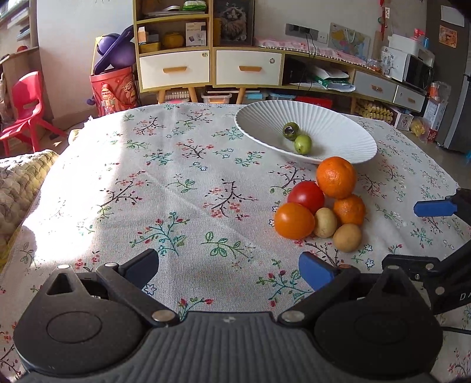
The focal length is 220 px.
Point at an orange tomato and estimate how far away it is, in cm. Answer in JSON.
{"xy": [293, 220], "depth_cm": 17.9}
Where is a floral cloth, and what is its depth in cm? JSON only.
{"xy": [177, 188], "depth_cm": 23.2}
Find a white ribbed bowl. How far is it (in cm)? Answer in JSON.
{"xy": [338, 130], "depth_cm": 31.8}
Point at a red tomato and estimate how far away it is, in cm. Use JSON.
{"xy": [306, 195], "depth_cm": 19.6}
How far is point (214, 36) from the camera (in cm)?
94.9
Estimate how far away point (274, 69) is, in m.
1.028
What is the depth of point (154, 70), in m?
0.921
